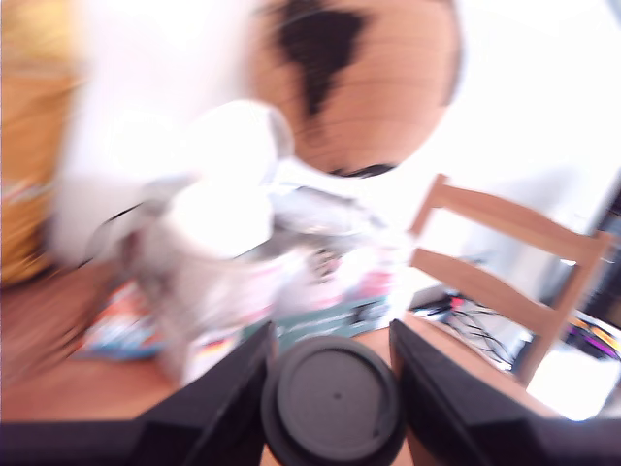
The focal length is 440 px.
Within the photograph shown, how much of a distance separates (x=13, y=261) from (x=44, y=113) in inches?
5.56

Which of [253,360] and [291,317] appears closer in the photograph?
[253,360]

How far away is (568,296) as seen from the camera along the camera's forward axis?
0.520 meters

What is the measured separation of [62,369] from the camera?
37.4cm

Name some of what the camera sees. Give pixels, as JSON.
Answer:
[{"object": "capsule", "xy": [332, 400]}]

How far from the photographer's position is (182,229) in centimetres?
34.7

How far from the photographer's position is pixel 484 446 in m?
0.068

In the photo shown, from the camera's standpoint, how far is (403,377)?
4.28 inches

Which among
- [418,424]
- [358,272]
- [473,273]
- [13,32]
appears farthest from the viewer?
[473,273]

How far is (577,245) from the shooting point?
0.515m

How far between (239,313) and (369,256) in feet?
0.489

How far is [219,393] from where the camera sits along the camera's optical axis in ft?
0.294

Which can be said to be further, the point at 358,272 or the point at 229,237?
the point at 358,272

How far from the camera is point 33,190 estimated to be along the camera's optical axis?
39.6 cm

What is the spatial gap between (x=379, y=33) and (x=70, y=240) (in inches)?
15.73

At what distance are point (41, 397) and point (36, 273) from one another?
0.151 meters

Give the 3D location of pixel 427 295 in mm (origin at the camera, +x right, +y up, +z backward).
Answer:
(194, -110, -751)

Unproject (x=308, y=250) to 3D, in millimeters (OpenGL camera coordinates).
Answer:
(-6, -19, -420)
